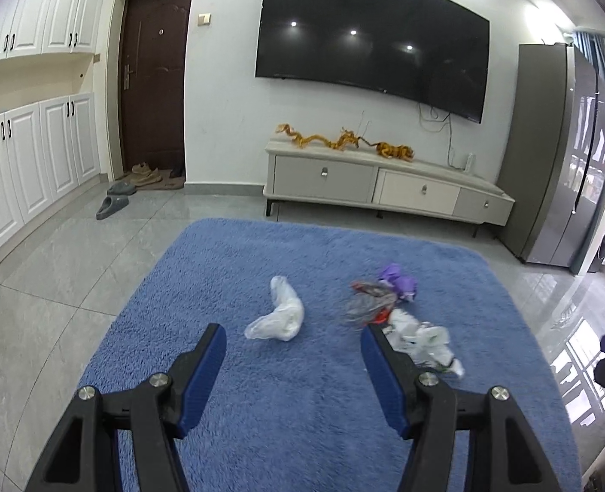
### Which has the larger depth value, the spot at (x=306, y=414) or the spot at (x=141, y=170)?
the spot at (x=141, y=170)

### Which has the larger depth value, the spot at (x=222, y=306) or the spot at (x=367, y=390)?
the spot at (x=222, y=306)

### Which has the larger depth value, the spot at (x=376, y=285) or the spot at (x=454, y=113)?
the spot at (x=454, y=113)

